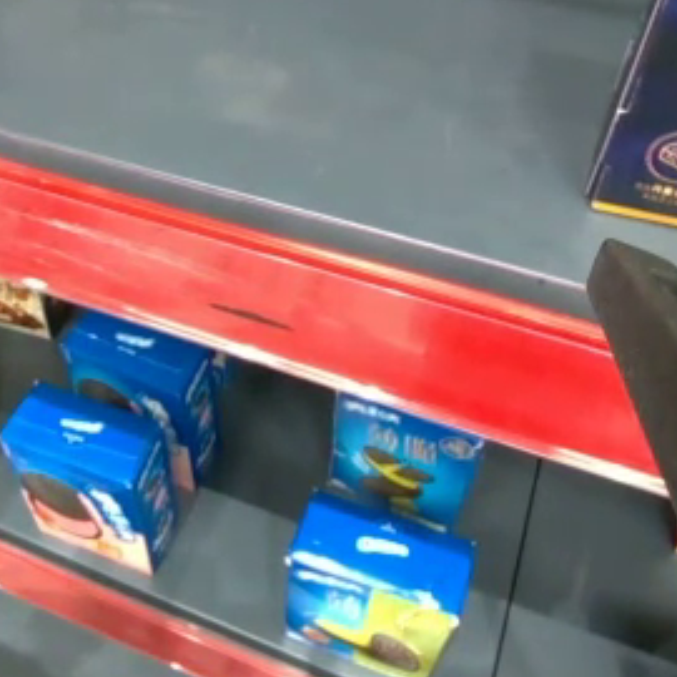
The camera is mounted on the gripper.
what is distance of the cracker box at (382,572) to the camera 459 mm
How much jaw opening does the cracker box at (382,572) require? 99 mm
